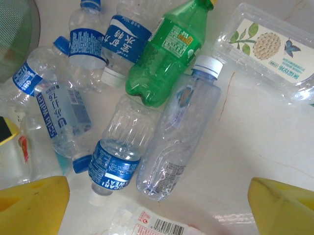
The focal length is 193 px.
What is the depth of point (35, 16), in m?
0.386
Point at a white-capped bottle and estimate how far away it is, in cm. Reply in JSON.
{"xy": [181, 127], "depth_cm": 21.9}
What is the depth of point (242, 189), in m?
0.234
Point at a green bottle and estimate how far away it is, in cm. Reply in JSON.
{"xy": [167, 54], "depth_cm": 21.9}
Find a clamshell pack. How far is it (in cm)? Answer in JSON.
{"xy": [267, 49], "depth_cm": 17.4}
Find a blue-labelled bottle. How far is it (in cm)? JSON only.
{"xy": [118, 152], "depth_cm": 24.2}
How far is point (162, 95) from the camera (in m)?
0.240
